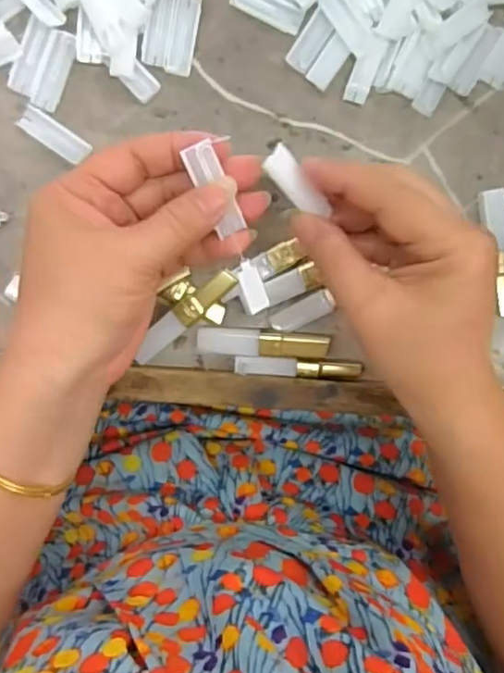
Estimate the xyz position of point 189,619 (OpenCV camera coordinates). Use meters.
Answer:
(-0.028, 0.126, 0.270)

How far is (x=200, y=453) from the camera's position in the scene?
413 millimetres

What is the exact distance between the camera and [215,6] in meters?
0.360

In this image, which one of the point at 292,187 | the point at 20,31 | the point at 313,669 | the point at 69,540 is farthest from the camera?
the point at 69,540

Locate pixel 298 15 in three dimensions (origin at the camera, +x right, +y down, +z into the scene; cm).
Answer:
(2.6, -18.0, 35.9)

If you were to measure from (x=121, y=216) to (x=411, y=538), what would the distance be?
0.279 metres

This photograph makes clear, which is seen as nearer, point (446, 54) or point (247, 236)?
point (247, 236)

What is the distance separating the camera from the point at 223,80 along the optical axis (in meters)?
0.363

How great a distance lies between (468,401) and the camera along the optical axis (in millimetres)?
274

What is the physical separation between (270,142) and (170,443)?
0.667ft

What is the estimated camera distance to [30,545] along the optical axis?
0.938 feet

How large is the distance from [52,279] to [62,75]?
164 millimetres

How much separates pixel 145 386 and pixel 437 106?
0.768 feet

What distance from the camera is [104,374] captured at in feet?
0.867

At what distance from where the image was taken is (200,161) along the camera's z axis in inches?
10.64

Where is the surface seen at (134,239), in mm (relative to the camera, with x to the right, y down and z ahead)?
(-47, -39, 253)

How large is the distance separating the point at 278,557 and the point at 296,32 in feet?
0.953

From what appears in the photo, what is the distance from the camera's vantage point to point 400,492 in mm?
421

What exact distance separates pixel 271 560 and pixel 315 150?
0.759 feet

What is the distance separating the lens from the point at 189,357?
372mm

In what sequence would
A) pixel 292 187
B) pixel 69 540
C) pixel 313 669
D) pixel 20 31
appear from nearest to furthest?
pixel 313 669 → pixel 292 187 → pixel 20 31 → pixel 69 540

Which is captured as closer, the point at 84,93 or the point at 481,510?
the point at 481,510
